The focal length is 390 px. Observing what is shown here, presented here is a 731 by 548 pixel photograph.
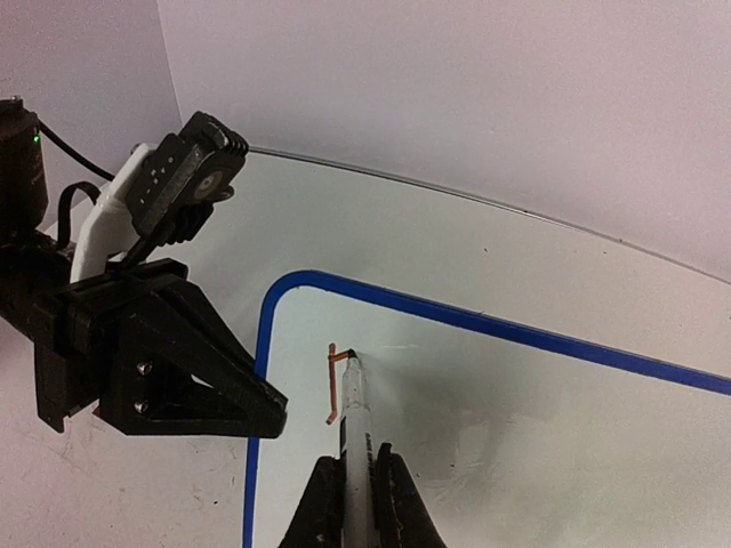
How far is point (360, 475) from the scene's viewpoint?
8.4 cm

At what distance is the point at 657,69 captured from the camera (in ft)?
1.068

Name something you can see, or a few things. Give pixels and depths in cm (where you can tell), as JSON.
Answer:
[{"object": "short brownish stroke", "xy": [332, 383]}, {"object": "board", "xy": [514, 434], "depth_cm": 13.2}, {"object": "marker", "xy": [356, 411], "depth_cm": 10.9}]

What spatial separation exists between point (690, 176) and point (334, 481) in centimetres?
56.3

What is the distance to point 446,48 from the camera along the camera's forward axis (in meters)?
0.443

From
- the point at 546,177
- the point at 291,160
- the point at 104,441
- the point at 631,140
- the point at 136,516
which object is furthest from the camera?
the point at 291,160

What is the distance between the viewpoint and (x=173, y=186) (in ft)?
0.446

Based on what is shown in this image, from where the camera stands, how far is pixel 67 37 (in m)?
0.441

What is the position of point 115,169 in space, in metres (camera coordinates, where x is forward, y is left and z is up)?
(0.646, 0.466, 0.203)

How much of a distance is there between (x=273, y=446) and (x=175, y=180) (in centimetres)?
12.5

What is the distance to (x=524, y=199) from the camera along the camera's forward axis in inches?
20.94

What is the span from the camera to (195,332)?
15.5cm

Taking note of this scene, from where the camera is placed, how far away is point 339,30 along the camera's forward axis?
48.6cm

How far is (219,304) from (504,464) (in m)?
0.333

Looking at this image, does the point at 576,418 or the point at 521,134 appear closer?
the point at 576,418

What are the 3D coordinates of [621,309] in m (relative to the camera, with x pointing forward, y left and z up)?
(0.375, -0.299, -0.040)

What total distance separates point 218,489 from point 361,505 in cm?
24.0

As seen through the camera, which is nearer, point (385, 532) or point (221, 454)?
point (385, 532)
